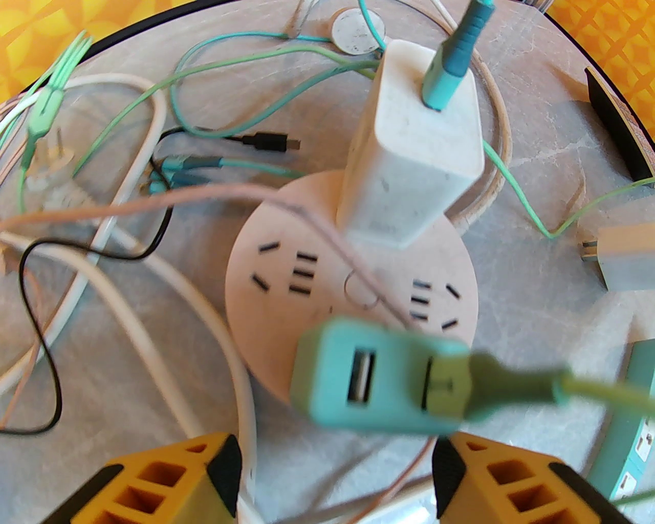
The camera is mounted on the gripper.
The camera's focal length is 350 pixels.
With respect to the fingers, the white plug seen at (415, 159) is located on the right.
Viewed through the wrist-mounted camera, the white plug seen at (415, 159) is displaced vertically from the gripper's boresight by 71 mm up.
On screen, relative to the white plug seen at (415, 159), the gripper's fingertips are lower.
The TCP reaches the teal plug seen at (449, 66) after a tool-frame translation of 37 mm to the right, 97 mm up and 24 mm forward.
